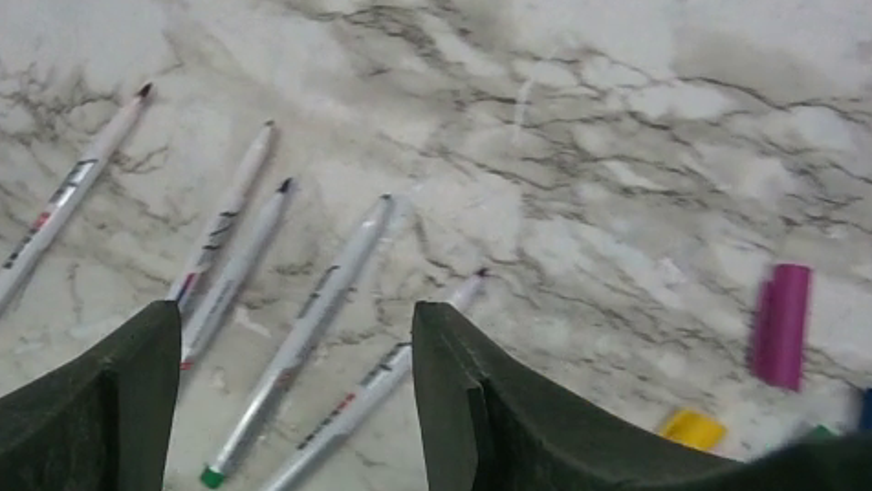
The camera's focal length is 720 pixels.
After spinning the image half a turn, is the purple cap seen at (784, 297) on the right-hand side?

No

Would the purple cap seen at (784, 297) get closer to the centre if the camera's view shifted left?

No

Which half, bottom or top, does the yellow cap seen at (686, 425) occupy after the frame is given a three-quarter turn anticlockwise?

Bottom

If this picture were rotated 90 degrees clockwise, which of the yellow cap seen at (686, 425) or the purple cap seen at (784, 297) would be further left?

The yellow cap

